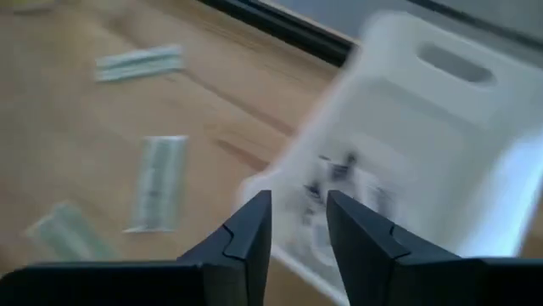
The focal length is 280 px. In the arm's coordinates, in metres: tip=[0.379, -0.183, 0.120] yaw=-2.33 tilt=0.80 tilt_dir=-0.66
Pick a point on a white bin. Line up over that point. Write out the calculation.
White bin: at (441, 145)
Spot straight below the gripper: (306, 241)
Offset right in the image ≈ 0.122 m
Offset up in the image ≈ 0.079 m
Image right, in the arm's axes = (cos(yaw), sin(yaw)) = (cos(-2.33), sin(-2.33)) = (-0.688, -0.725)
Image up, in the arm's axes = (-sin(yaw), cos(yaw)) = (0.725, -0.688)
Move = offset right · image right + offset up · image up = 0.122 · (-0.688, -0.725) + 0.079 · (0.725, -0.688) = (-0.027, -0.143) m
Goal = tip + move = (0.379, -0.183) + (-0.027, -0.143) = (0.352, -0.326) m
Length of the move = √((-0.027)² + (-0.143)²) = 0.146 m
Lined up before the move (within 0.02 m)? 0.146 ≥ 0.02, so no
